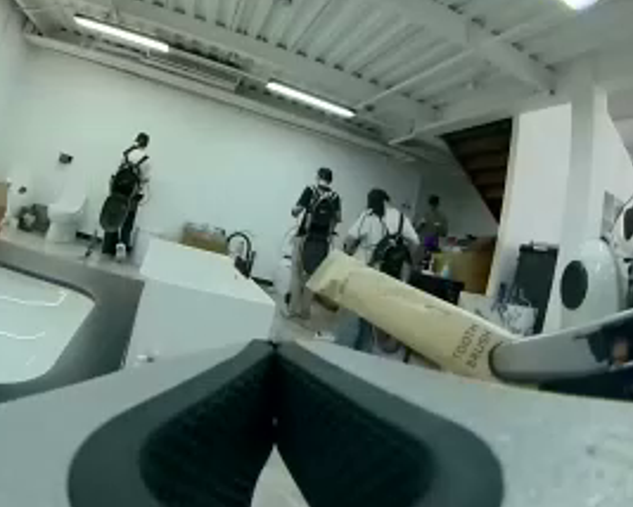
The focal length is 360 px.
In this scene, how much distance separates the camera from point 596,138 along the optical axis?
254.2 centimetres

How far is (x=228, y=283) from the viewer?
7.183 feet

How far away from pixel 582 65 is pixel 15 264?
4.000 m

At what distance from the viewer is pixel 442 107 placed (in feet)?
14.180

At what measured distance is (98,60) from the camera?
3807 millimetres

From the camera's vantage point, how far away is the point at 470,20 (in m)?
2.483

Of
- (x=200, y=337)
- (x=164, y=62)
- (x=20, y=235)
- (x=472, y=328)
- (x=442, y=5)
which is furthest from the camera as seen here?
(x=164, y=62)

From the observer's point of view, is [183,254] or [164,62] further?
[164,62]

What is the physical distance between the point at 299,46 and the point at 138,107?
7.733ft

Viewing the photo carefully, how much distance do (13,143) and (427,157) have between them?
6.035m

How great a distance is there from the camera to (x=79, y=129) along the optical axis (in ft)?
12.978

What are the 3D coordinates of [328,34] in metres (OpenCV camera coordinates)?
(0.165, -2.215, 3.205)

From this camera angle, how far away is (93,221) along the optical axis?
426.7 centimetres

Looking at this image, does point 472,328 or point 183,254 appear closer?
point 472,328

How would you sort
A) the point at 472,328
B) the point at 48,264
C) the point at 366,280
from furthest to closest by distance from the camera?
the point at 48,264
the point at 366,280
the point at 472,328

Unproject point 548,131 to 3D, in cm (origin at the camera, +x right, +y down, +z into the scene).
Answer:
(252.9, -118.8, 339.8)

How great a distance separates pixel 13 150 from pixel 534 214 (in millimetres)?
6401

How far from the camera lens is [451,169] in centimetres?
549.9

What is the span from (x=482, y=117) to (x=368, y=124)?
1.635 metres

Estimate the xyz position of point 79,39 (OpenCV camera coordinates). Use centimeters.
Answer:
(-324.1, -281.7, 365.1)

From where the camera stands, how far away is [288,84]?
13.370 feet

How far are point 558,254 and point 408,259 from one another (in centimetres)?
132.4

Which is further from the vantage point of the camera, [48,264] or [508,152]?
[508,152]
